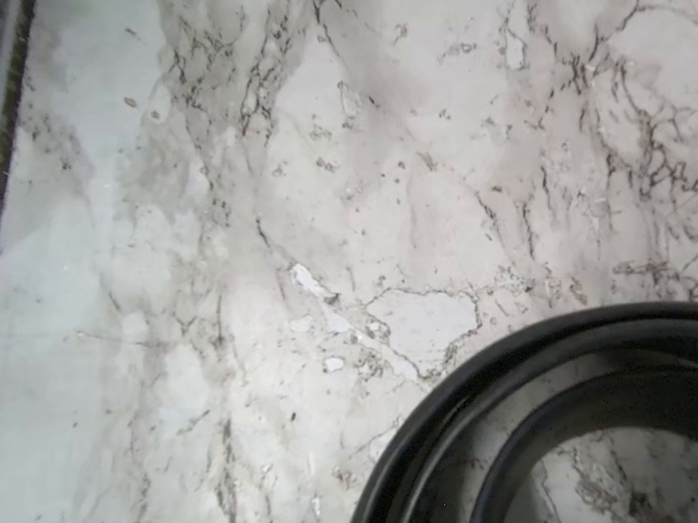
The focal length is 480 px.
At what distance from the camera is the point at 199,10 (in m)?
0.19

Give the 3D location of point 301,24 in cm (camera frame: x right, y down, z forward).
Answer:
(-1.4, -7.6, 18.0)

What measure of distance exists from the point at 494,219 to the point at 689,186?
0.210 ft

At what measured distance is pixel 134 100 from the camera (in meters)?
0.18

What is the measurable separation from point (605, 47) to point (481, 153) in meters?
0.06

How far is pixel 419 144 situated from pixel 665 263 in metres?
0.08

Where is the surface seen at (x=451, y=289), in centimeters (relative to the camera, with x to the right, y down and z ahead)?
(3.0, 0.8, 13.6)

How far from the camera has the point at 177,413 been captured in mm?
138

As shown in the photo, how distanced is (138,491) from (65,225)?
0.08m

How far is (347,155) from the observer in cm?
15.8

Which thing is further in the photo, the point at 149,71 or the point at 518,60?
the point at 149,71

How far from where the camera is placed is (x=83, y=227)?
0.16m

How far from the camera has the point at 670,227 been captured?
0.13m

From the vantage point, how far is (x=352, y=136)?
0.16 meters

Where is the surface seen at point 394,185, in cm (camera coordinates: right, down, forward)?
(1.5, -2.2, 15.1)

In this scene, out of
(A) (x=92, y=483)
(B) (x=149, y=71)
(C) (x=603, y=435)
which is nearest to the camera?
(C) (x=603, y=435)

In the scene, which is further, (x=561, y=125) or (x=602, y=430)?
(x=561, y=125)

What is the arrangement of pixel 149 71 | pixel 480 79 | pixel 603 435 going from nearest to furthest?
pixel 603 435, pixel 480 79, pixel 149 71

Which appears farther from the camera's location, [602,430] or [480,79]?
[480,79]

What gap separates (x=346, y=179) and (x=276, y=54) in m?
0.05

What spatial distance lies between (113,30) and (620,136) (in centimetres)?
17.3

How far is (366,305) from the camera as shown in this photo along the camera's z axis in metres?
0.14

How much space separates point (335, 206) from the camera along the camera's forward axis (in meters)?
0.15
